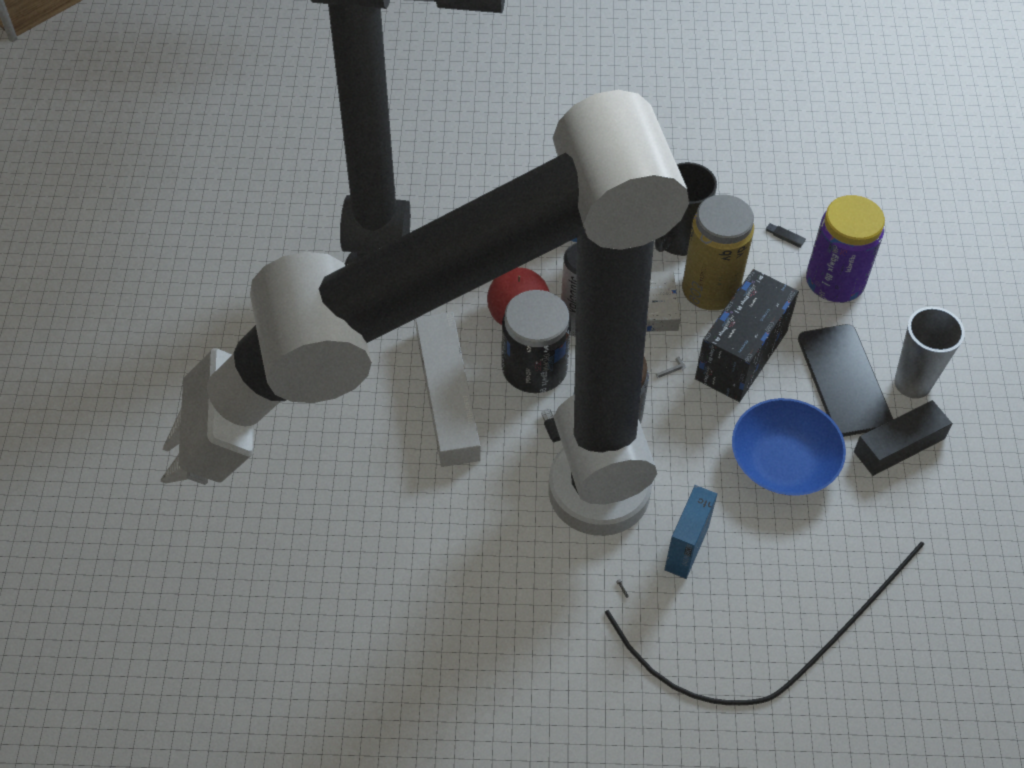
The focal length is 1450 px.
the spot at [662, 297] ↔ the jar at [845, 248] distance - 23 centimeters
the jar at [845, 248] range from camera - 179 centimeters
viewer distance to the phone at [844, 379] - 180 centimeters
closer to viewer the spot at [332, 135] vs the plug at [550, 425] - The plug at [550, 425]
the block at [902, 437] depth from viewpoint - 172 centimeters
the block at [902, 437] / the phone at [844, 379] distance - 12 centimeters
